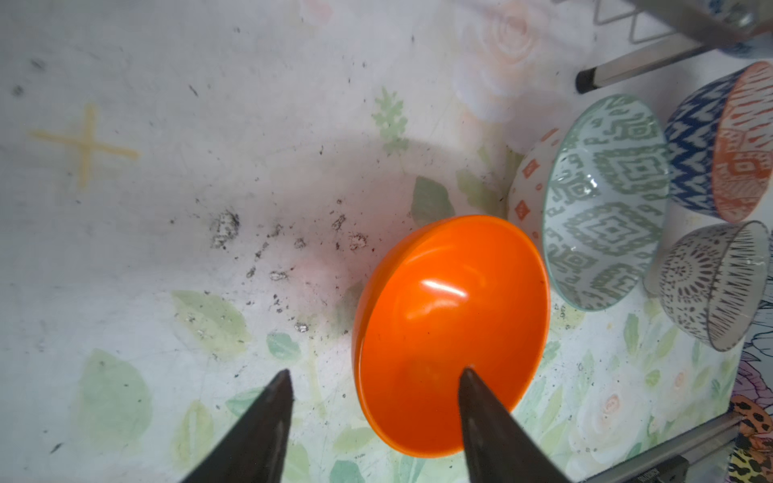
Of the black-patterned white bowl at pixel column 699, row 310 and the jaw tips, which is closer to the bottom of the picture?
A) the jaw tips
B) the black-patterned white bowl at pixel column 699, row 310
A)
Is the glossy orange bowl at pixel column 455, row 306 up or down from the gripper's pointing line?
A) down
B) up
A)
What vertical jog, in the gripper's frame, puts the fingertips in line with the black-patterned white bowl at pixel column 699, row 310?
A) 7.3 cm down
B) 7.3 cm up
A)
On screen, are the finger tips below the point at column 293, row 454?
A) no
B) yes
A)
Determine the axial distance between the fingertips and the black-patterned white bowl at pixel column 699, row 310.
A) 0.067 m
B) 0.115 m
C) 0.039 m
B)
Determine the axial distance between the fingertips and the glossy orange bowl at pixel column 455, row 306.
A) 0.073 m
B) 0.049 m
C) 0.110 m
A)
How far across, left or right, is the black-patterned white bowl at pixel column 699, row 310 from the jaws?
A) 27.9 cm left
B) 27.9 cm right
B)
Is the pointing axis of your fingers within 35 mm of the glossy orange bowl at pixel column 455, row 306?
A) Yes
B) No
B)
